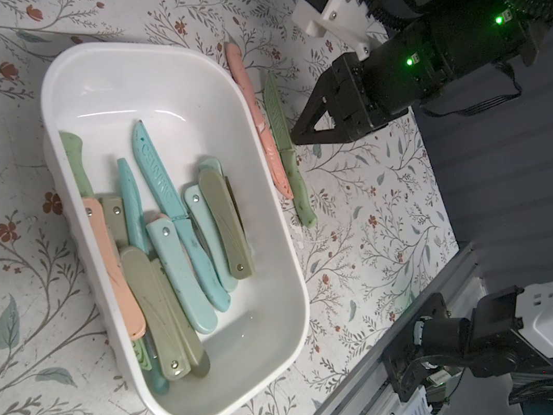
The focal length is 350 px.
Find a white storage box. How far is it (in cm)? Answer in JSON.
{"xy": [110, 86], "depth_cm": 26.4}
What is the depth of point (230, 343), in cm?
31.4
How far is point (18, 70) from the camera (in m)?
0.254
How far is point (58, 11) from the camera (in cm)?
27.8
